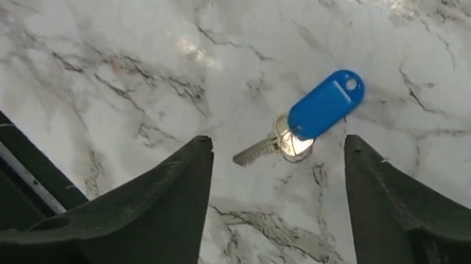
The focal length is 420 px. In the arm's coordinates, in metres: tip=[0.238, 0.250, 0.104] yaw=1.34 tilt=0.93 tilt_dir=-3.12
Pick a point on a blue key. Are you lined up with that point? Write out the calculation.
Blue key: pixel (336, 95)
Going straight down, the gripper lands at: (331, 128)
Gap right in the image ≈ 0.003 m
Gap up in the image ≈ 0.018 m
Image right, in the arm's axes = (cos(yaw), sin(yaw)) = (cos(1.34), sin(1.34)) = (0.229, 0.973)
Image up, in the arm's axes = (-sin(yaw), cos(yaw)) = (-0.973, 0.229)
Move = gap right × image right + gap up × image up = 0.003 × (0.229, 0.973) + 0.018 × (-0.973, 0.229) = (-0.017, 0.007) m
Goal = tip + move = (0.238, 0.250) + (-0.017, 0.007) = (0.221, 0.257) m
Distance to move = √((-0.017)² + 0.007²) = 0.018 m
Lined up (within 0.02 m)? 0.018 < 0.02, so yes
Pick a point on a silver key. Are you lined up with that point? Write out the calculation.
Silver key: pixel (280, 140)
Going straight down, the gripper lands at: (331, 128)
Gap right in the image ≈ -0.032 m
Gap up in the image ≈ -0.008 m
Image right, in the arm's axes = (cos(yaw), sin(yaw)) = (cos(1.34), sin(1.34)) = (0.229, 0.973)
Image up, in the arm's axes = (-sin(yaw), cos(yaw)) = (-0.973, 0.229)
Move = gap right × image right + gap up × image up = -0.032 × (0.229, 0.973) + (-0.008) × (-0.973, 0.229) = (0.000, -0.033) m
Goal = tip + move = (0.238, 0.250) + (0.000, -0.033) = (0.238, 0.217) m
Distance to move = √(0.000² + (-0.033)²) = 0.033 m
Lined up (within 0.02 m)? 0.033 ≥ 0.02, so no
